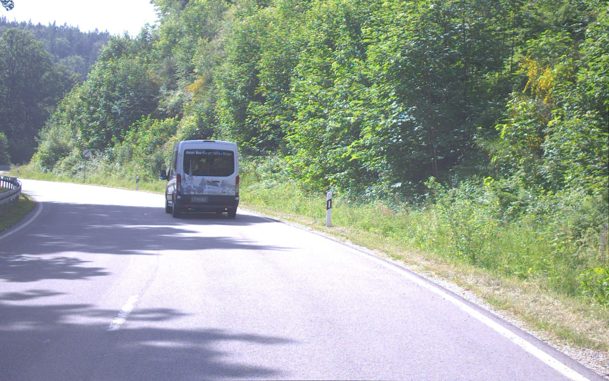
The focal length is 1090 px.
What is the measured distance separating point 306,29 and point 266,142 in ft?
29.0

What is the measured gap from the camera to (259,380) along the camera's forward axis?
7.99m

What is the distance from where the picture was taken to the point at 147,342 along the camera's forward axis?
9765mm

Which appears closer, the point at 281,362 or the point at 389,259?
the point at 281,362

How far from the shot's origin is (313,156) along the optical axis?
46.2 meters

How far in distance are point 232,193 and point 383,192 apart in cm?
634

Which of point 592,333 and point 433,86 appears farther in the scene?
point 433,86

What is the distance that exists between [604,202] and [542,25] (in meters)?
16.3

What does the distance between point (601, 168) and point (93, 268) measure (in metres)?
9.43

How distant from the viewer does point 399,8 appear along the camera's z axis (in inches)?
1539

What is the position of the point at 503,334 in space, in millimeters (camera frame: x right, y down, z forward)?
(1927, 1404, 10417)

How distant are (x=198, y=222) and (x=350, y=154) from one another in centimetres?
940

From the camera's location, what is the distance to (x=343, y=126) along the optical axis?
39.7m

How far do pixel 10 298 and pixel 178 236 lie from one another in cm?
1193

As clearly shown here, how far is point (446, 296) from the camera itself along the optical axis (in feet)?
44.2

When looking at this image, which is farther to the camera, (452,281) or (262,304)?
(452,281)

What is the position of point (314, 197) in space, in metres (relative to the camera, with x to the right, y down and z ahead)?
(0.48, 0.43, 42.91)

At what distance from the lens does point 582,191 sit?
72.1ft

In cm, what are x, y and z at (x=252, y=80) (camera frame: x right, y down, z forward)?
(-310, -648, 6695)

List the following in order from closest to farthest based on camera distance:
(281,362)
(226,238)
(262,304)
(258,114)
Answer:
1. (281,362)
2. (262,304)
3. (226,238)
4. (258,114)

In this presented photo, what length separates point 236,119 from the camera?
215 ft

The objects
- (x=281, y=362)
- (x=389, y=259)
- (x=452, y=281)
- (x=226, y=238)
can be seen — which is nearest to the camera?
(x=281, y=362)

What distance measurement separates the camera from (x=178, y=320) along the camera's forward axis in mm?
11208
